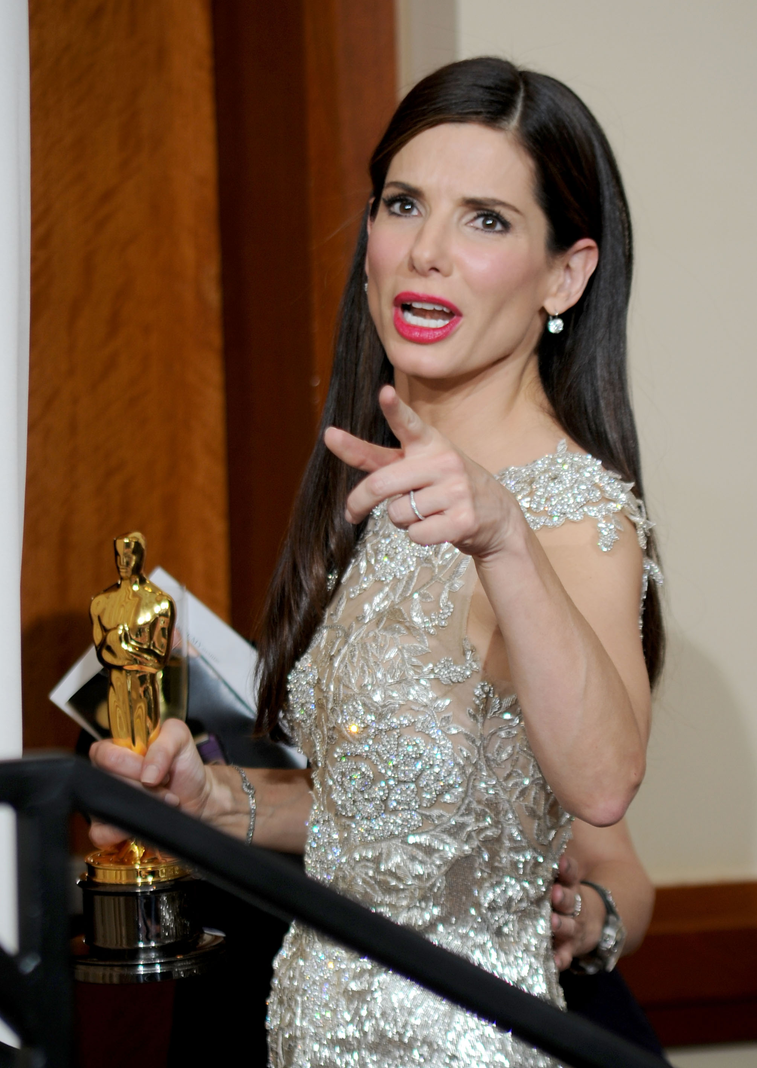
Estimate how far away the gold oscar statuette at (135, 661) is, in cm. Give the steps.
Endpoints: (138, 532), (115, 983)
Physical span ≈ 29.6 cm
Apparent span = √((138 − 115)² + (983 − 532)²) = 452 px
Focal length ≈ 7020 px
Depth = focal length × physical span / apparent span = 7020 × 29.6 / 452 = 459.7 cm
